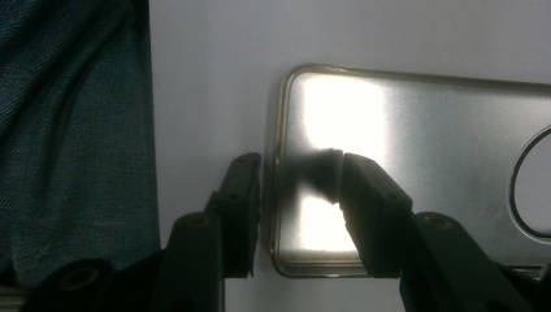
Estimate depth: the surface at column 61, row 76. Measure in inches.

The surface at column 61, row 76 has a depth from the camera of 5.8 in.

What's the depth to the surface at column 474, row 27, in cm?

The estimated depth of the surface at column 474, row 27 from the camera is 11.1 cm.

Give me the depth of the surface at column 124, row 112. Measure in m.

The surface at column 124, row 112 is at a depth of 0.156 m.

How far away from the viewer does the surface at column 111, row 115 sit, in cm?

The surface at column 111, row 115 lies at roughly 15.3 cm from the camera.

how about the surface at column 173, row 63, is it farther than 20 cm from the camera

no

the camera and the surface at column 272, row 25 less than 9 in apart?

yes

